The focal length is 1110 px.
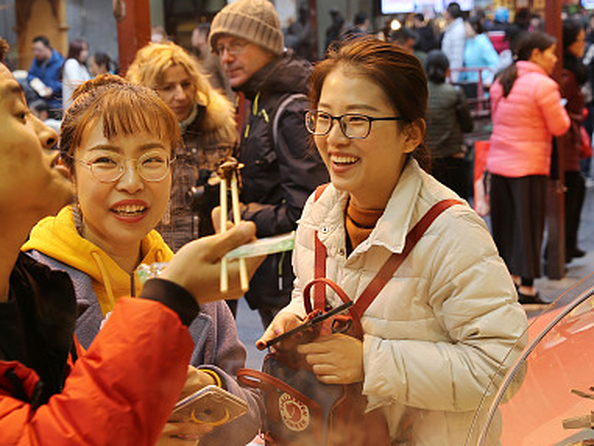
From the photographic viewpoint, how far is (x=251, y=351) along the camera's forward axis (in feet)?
23.2

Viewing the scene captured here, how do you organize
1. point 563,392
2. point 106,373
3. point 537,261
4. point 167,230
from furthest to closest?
point 537,261 > point 167,230 > point 563,392 > point 106,373

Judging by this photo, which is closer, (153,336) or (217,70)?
(153,336)

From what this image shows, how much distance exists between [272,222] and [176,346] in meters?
3.22

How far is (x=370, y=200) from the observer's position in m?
2.85

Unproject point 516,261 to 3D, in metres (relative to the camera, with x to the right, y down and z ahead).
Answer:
(1.61, 0.28, 8.16)

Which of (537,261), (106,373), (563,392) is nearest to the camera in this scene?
(106,373)

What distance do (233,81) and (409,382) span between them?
2873 millimetres

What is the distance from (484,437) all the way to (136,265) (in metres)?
1.00

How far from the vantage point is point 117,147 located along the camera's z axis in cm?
260

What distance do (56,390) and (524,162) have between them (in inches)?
264

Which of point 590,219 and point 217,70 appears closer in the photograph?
point 217,70

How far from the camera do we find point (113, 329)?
4.68 feet

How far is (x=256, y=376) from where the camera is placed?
249 centimetres

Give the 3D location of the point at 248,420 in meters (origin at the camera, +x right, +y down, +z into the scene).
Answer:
(-0.11, 0.45, 2.53)

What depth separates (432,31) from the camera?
14.9 meters

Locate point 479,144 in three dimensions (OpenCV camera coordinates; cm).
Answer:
(146, -63, 893)

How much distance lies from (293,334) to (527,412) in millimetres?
565

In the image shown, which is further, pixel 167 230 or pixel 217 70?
pixel 217 70

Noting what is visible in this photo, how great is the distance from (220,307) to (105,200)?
407 millimetres

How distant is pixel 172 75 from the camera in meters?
4.65

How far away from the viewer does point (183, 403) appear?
2068 mm

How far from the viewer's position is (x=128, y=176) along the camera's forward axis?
8.54 feet
